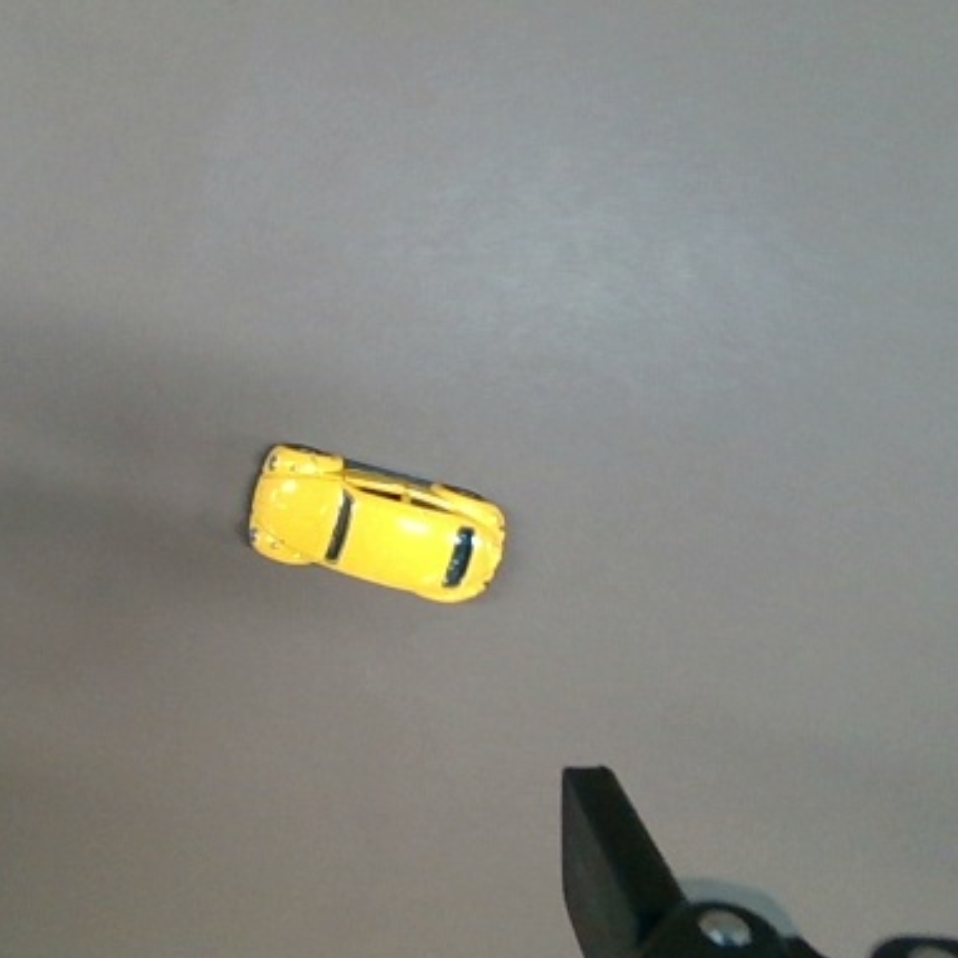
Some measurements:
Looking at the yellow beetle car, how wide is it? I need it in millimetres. 44 millimeters
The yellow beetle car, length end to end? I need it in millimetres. 101 millimeters
